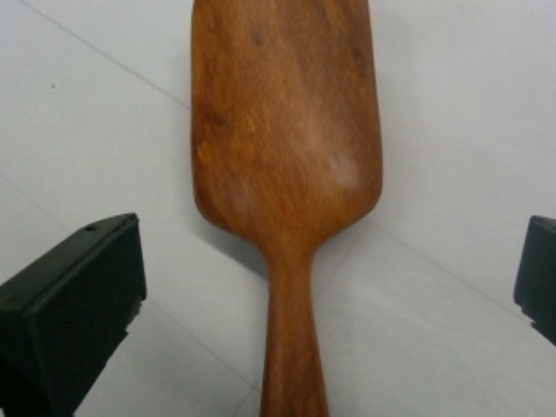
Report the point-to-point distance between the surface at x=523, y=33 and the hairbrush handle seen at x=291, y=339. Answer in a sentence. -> The 3D distance between the surface at x=523, y=33 and the hairbrush handle seen at x=291, y=339 comes to 8.2 in.
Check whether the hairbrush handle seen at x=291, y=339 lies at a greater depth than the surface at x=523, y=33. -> no
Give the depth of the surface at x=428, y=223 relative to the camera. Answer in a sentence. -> From where the picture was taken, the surface at x=428, y=223 is about 7.1 in away.
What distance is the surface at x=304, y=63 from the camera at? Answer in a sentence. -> Relative to the camera, the surface at x=304, y=63 sits at a depth of 6.2 in.
